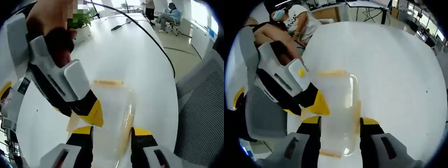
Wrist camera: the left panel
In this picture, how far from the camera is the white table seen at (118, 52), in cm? Approximately 33.7 centimeters.
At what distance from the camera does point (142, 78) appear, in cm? Around 23.5 centimeters.
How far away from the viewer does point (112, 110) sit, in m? 0.203 meters, roughly.
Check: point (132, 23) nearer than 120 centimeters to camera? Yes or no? Yes.
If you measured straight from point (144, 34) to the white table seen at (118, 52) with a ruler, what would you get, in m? About 0.243 meters, straight-line.
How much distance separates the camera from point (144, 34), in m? The depth is 0.397 meters.
